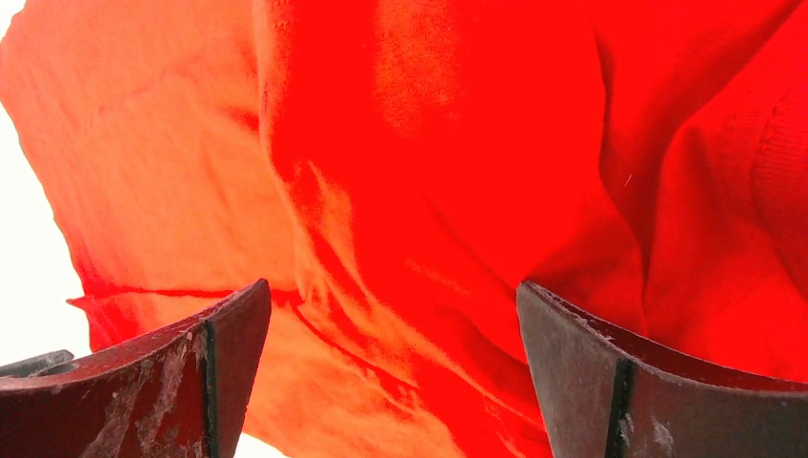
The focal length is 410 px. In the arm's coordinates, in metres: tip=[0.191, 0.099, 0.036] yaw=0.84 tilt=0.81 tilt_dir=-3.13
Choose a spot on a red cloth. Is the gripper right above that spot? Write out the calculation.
Red cloth: at (399, 155)
Where the gripper would land: (411, 277)
Gap right in the picture ≈ -0.007 m
Gap up in the picture ≈ 0.046 m
Picture right, in the arm's axes = (cos(yaw), sin(yaw)) = (cos(0.84), sin(0.84)) = (0.667, 0.745)
Picture up, in the arm's axes = (-sin(yaw), cos(yaw)) = (-0.745, 0.667)
Move = gap right × picture right + gap up × picture up = -0.007 × (0.667, 0.745) + 0.046 × (-0.745, 0.667) = (-0.039, 0.025) m
Target = tip + move = (0.191, 0.099) + (-0.039, 0.025) = (0.152, 0.124) m
Distance to move = √((-0.039)² + 0.025²) = 0.046 m
Lined up (within 0.02 m)? 0.046 ≥ 0.02, so no
